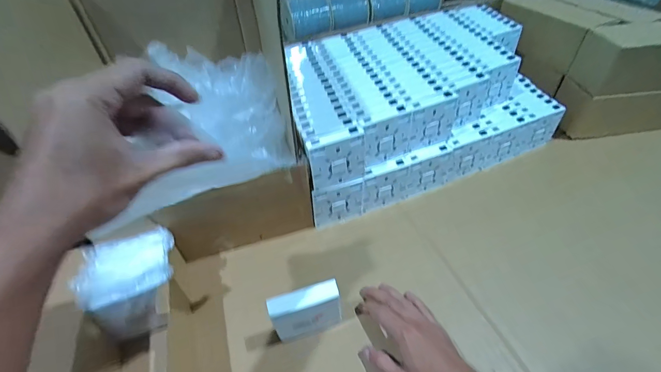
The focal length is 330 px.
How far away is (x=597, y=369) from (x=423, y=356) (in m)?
0.224

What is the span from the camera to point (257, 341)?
0.445m

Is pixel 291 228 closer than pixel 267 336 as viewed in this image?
No

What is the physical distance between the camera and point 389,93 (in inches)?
21.34

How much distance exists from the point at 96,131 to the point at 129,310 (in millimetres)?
302

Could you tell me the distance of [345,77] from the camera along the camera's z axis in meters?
0.586

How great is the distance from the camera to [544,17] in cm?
71.7

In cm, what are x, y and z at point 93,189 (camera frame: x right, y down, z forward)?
(-14.1, 0.2, 19.9)

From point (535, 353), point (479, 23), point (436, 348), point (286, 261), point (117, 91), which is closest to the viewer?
point (117, 91)

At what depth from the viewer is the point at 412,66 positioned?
60.4cm

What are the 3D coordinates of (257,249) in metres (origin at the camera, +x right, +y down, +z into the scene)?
(-0.120, 0.105, 0.551)

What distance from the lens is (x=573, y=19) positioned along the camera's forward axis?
0.702 meters

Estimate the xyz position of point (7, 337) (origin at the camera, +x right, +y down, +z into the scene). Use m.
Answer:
(-0.174, 0.081, 0.179)

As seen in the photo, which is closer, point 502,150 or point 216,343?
point 216,343

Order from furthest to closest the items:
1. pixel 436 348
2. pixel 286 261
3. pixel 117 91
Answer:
pixel 286 261, pixel 436 348, pixel 117 91

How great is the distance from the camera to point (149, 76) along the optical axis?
8.90 inches

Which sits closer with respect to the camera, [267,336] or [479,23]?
[267,336]

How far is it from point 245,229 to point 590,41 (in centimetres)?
70.5

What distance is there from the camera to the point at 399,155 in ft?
1.850

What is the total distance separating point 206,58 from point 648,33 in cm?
85.6

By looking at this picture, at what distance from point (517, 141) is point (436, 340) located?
0.442 meters

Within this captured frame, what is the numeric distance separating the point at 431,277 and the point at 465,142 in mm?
246

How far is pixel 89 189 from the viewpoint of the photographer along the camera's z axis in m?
0.197
